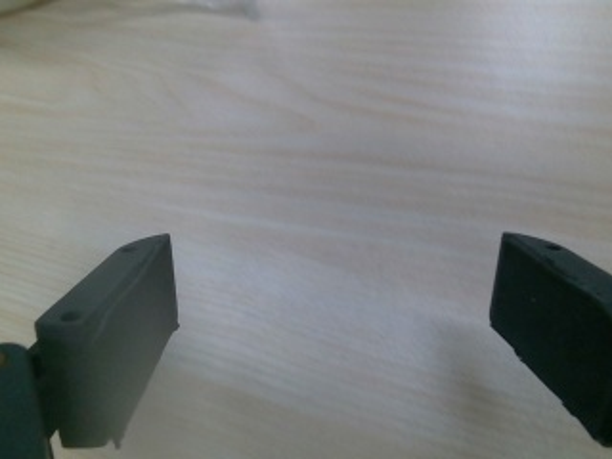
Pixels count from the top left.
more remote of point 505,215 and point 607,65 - Point 607,65
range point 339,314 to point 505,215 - 6.7 centimetres
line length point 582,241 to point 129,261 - 13.7 centimetres
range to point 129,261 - 8.2 centimetres
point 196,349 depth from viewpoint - 13.1 centimetres
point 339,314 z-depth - 13.2 centimetres
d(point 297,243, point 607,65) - 14.9 centimetres
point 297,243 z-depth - 14.6 centimetres
